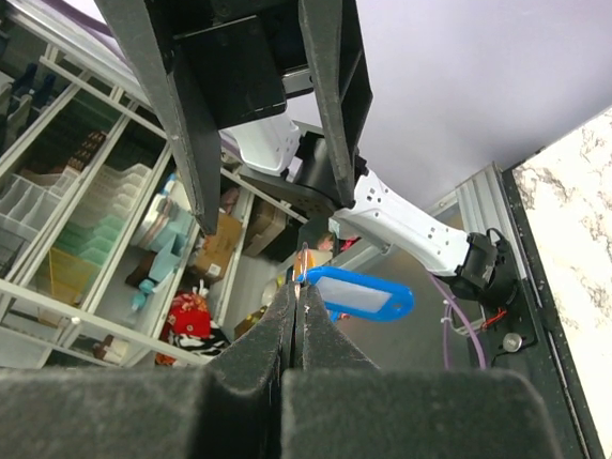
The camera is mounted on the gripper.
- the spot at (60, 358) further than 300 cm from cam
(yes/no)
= No.
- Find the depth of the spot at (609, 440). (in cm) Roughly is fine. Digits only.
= 47
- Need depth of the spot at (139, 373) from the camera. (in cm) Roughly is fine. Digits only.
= 3
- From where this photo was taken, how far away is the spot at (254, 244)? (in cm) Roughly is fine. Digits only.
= 304
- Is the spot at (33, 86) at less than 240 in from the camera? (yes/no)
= Yes.
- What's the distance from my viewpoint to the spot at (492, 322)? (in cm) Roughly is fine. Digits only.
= 65
